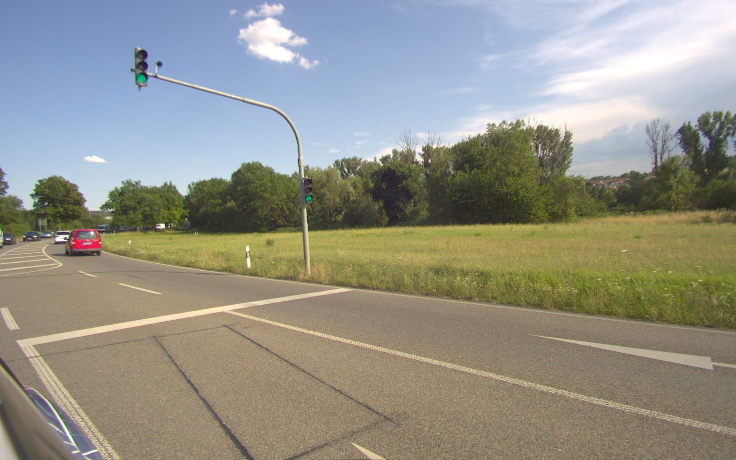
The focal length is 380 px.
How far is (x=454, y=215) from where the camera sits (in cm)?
5245

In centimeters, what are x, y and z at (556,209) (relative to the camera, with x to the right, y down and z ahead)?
(2446, -229, 4813)

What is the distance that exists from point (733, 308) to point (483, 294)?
412 cm

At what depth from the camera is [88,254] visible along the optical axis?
84.8 ft

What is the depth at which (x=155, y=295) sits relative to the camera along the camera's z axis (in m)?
9.48

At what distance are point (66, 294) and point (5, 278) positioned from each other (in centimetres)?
637

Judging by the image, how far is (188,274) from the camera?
1474cm

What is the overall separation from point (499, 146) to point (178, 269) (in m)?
42.1

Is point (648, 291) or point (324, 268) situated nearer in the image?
point (648, 291)

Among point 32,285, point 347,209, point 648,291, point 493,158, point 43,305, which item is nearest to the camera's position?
point 648,291

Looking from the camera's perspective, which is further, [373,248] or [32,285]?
[373,248]

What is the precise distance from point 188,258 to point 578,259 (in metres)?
16.5

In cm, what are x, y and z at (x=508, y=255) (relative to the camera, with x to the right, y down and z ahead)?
(472, 84, 1236)

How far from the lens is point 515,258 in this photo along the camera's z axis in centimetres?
1144

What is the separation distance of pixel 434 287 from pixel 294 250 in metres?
10.1

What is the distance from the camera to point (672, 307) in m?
6.42

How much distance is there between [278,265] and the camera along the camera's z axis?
572 inches

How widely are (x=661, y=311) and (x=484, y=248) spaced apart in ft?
27.2

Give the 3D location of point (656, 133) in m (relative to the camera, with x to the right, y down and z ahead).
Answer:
(51.05, -15.95, 66.36)

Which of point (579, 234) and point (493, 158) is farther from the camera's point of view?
point (493, 158)

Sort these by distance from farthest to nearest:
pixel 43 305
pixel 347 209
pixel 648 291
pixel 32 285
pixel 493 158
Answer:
pixel 347 209 → pixel 493 158 → pixel 32 285 → pixel 43 305 → pixel 648 291

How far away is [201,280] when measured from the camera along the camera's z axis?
1271 centimetres

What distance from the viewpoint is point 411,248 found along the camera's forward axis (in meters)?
15.9
